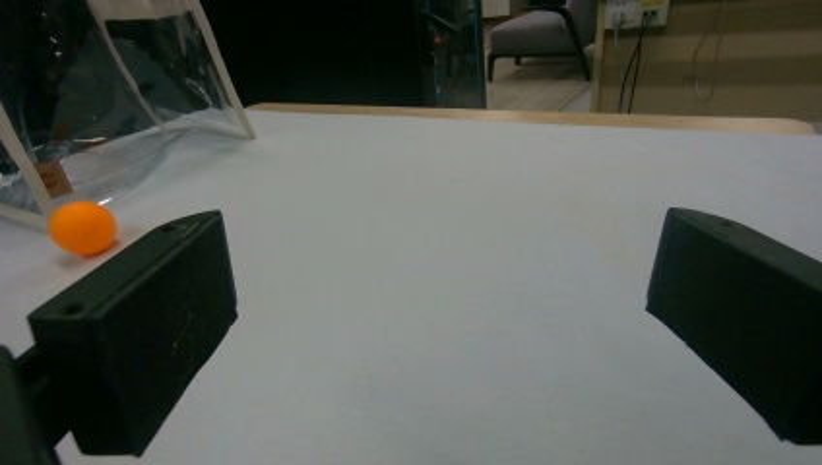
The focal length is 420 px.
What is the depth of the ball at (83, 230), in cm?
31.5
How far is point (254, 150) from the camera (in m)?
0.484
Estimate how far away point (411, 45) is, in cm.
161.2
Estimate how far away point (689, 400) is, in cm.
15.1
